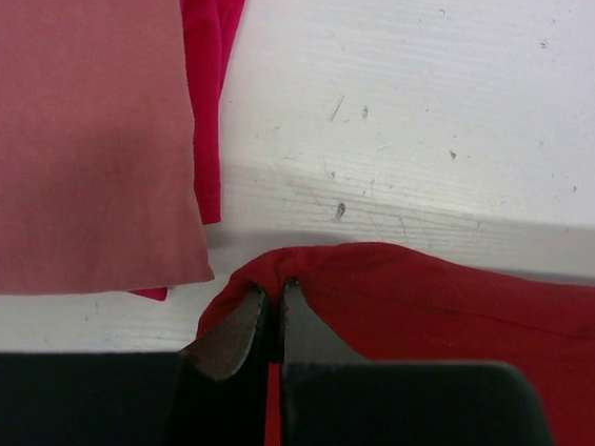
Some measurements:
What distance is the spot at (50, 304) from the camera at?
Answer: 211 millimetres
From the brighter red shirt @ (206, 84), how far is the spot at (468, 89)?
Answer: 141 millimetres
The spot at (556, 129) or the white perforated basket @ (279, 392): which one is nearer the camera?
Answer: The camera can't see the white perforated basket from here.
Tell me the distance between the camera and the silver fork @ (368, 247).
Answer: I can't answer that: there isn't a silver fork in the photo.
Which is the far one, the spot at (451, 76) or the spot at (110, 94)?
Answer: the spot at (451, 76)
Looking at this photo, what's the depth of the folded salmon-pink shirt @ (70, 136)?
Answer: 148 millimetres
